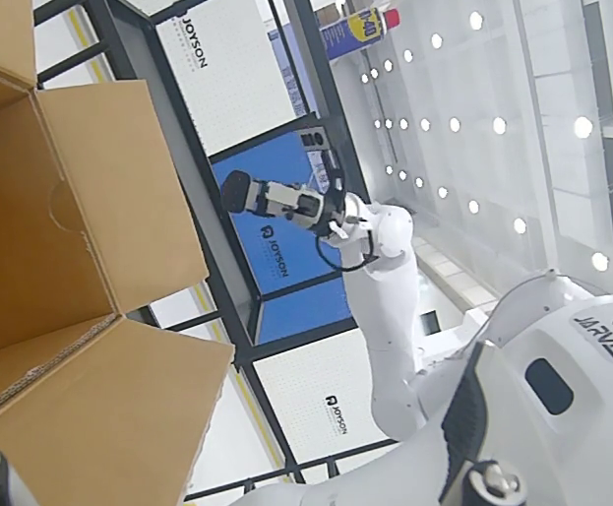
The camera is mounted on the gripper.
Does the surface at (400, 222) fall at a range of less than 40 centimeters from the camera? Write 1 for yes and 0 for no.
0

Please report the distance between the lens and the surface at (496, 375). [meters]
0.111 meters

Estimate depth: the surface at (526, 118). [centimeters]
562.6 centimeters

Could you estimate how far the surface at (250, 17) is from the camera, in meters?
3.069 meters

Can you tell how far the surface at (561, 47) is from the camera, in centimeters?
508.2 centimeters

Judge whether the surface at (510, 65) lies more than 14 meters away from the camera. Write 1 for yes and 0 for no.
0

